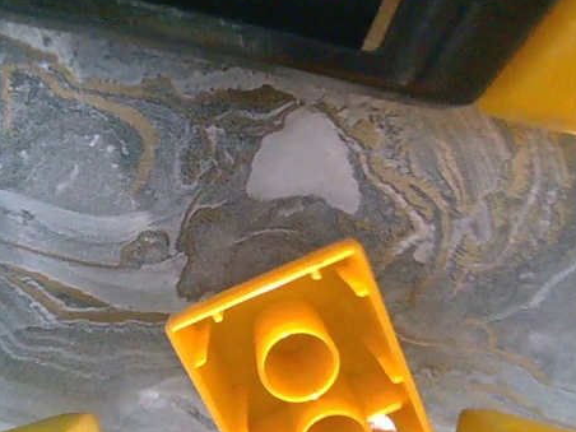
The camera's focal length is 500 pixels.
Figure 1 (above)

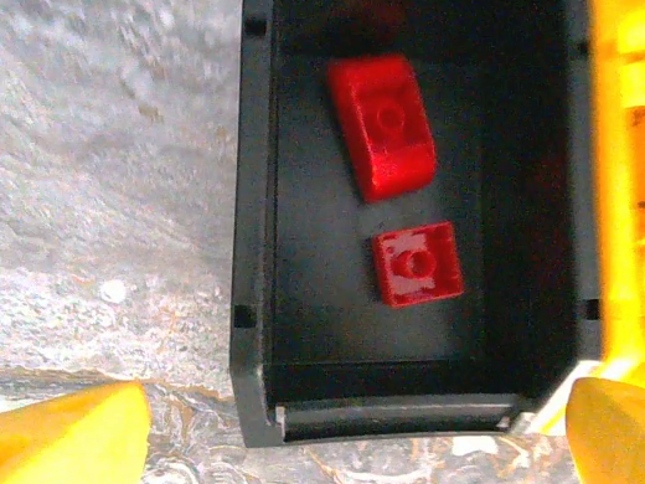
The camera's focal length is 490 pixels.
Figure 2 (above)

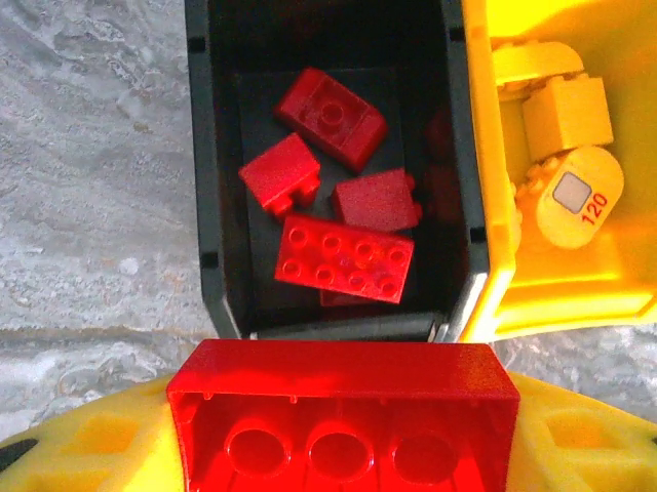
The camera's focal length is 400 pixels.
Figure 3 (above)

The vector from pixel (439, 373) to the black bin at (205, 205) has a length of 12.0 centimeters.
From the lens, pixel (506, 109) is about 25.5 centimeters away.
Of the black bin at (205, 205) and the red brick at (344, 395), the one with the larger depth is the black bin.
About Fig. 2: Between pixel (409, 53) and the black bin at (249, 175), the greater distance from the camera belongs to pixel (409, 53).
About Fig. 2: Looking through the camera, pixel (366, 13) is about 18.6 centimeters away.
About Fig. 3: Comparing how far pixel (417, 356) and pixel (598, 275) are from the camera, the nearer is pixel (417, 356).
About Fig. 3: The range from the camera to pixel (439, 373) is 7.7 centimeters.
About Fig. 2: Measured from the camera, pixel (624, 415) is 7.2 centimeters away.
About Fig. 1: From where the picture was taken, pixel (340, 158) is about 9.5 centimeters away.
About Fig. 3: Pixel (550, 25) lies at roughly 21.5 centimeters from the camera.
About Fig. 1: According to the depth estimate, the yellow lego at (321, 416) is 8.1 centimeters from the camera.
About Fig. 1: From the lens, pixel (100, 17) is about 5.9 centimeters away.
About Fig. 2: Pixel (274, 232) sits 21.9 centimeters from the camera.
